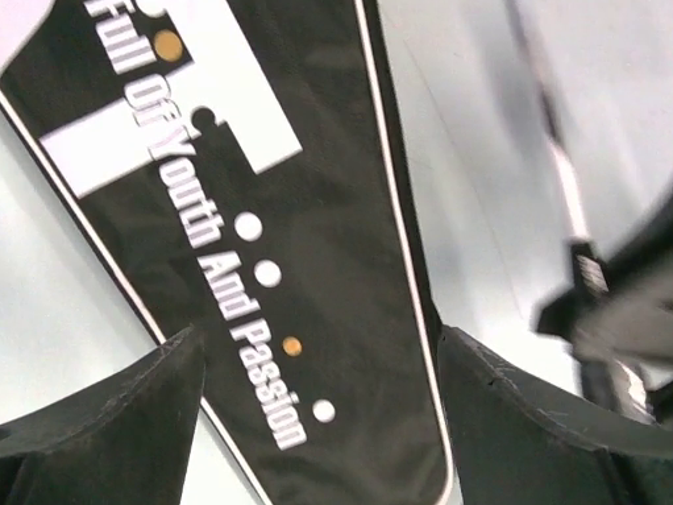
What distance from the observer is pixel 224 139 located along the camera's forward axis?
237mm

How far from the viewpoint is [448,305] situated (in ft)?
1.041

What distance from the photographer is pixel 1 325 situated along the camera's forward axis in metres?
0.255

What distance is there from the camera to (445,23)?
1.045 feet

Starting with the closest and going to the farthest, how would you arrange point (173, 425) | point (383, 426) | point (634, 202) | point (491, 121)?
point (173, 425)
point (383, 426)
point (491, 121)
point (634, 202)

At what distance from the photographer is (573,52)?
34.2 cm

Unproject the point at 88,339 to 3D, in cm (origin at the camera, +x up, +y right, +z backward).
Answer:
(-4.6, -13.0, -26.5)

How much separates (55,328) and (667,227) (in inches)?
11.43

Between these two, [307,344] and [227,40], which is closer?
[227,40]

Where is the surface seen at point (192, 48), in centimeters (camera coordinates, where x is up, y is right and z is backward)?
(8.9, -6.3, -22.9)

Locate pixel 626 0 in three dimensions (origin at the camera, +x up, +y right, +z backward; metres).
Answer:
(0.167, 0.193, -0.352)

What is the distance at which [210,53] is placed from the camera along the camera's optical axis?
23.1cm

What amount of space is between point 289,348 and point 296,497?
84 millimetres

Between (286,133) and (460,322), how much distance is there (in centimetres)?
16.1

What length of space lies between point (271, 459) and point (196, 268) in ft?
0.350

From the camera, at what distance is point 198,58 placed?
23.0 cm

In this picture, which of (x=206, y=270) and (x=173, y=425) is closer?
(x=173, y=425)

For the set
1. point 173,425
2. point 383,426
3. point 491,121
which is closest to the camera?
point 173,425

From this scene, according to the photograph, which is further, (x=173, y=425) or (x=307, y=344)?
(x=307, y=344)

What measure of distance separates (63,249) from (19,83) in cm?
8.4

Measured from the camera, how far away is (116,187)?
231 millimetres

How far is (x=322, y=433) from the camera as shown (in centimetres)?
26.2

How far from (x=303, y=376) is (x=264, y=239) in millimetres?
72
